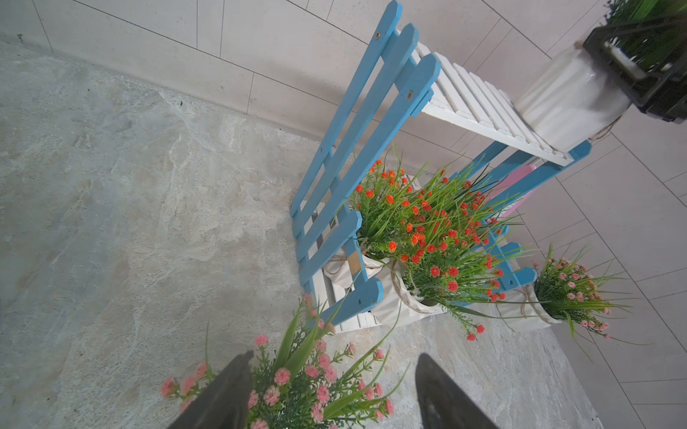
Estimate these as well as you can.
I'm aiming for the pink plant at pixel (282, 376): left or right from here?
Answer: left
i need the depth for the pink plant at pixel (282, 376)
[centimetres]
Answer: around 16.5 cm
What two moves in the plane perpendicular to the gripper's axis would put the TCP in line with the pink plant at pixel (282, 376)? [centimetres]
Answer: left 3.6 cm; down 7.5 cm
